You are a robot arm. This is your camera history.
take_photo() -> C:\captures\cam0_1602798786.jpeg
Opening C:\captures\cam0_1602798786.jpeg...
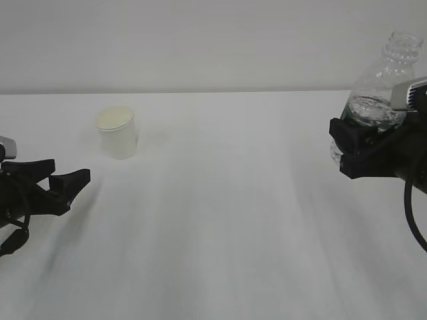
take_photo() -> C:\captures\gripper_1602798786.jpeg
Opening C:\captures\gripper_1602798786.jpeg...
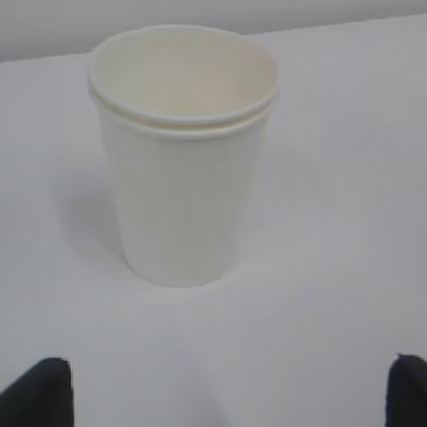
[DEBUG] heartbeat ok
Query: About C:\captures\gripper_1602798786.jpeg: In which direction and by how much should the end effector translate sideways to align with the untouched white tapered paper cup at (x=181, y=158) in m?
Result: It comes to 0.016 m left.
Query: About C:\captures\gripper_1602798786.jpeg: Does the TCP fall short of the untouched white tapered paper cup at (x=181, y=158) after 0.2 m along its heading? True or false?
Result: false
